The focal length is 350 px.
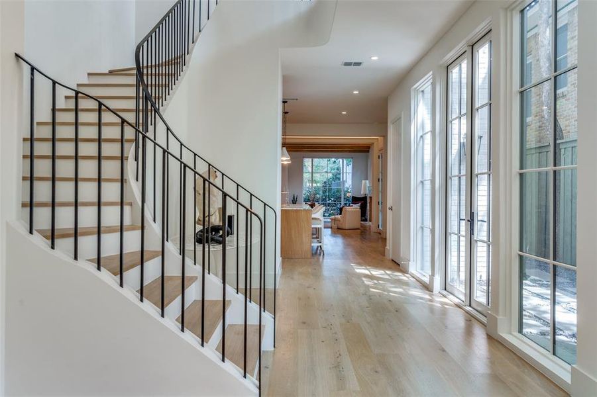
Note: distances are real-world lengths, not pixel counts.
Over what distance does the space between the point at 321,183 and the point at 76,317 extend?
13.5 metres

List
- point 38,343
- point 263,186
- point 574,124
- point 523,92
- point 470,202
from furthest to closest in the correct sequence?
point 263,186
point 470,202
point 523,92
point 574,124
point 38,343

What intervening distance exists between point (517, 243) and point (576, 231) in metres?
0.58

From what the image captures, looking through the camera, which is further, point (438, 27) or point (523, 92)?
point (438, 27)

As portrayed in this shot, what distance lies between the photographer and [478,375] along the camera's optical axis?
2.19 m

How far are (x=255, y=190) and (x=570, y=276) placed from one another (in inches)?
122

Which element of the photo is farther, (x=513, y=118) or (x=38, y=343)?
(x=513, y=118)

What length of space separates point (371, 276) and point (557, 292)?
2.71 m

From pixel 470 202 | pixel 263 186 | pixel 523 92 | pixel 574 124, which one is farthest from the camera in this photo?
pixel 263 186

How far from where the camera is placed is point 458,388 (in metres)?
2.04

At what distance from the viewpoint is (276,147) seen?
14.1ft

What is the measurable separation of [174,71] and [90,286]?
2.95 m

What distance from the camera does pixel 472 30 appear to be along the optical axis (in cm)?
316

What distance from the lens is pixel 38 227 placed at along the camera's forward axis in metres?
2.25

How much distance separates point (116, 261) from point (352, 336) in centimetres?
182

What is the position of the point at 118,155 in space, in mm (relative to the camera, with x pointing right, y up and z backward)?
(-1512, 359, -2924)

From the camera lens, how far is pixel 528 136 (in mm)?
2531

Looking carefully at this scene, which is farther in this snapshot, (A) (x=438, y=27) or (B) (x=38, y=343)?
(A) (x=438, y=27)

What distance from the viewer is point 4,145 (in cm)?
177

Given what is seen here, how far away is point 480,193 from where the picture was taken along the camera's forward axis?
3.22 meters

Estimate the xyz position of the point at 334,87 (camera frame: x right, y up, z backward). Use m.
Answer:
(0.59, 1.82, -5.72)

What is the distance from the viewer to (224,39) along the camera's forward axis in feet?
14.1

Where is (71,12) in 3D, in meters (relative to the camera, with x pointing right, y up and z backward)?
(-2.40, 1.96, -3.68)
